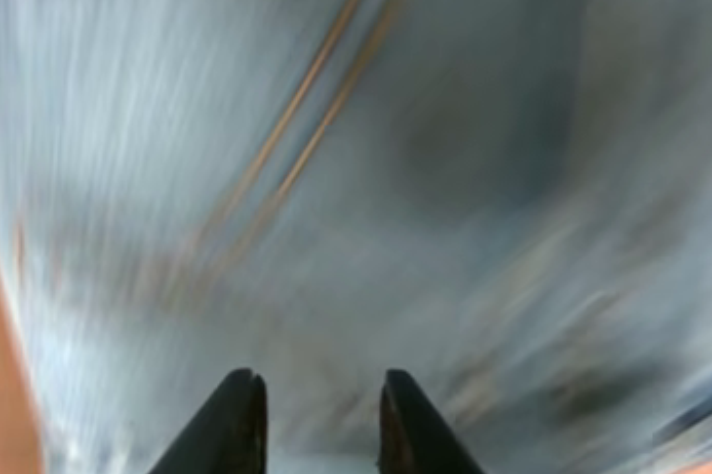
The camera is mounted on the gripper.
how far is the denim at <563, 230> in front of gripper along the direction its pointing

Approximately 11.0 cm.

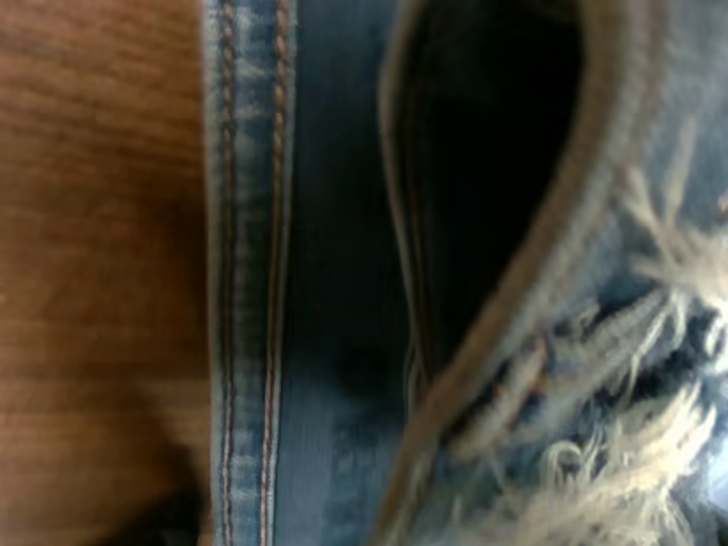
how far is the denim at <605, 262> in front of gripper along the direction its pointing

Approximately 2.7 cm.

